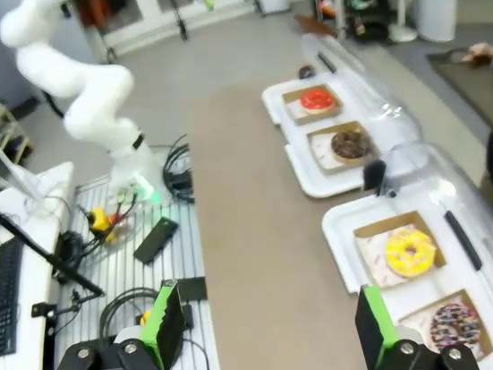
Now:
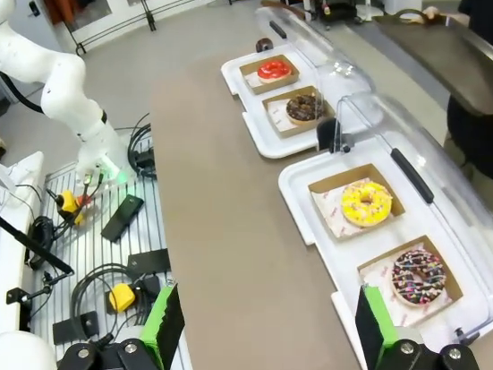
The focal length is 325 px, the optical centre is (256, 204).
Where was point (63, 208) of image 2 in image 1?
[95, 226]
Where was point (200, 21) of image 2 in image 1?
[234, 33]
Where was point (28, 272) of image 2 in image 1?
[55, 286]
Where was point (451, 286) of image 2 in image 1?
[484, 340]
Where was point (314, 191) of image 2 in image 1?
[358, 236]
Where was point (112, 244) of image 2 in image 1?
[144, 266]
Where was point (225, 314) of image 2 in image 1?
[263, 356]
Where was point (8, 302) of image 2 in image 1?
[33, 315]
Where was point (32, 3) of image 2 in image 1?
[64, 5]
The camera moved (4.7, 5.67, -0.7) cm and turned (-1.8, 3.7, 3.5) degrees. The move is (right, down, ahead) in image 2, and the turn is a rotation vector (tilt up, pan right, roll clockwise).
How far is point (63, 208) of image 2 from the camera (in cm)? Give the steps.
Match in image 1: (95, 226)
Lens distortion: too large to triangulate
Estimated depth ~ 85.5 cm
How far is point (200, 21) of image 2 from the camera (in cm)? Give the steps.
Match in image 1: (234, 33)
Lens distortion: too large to triangulate
Estimated depth ~ 328.6 cm
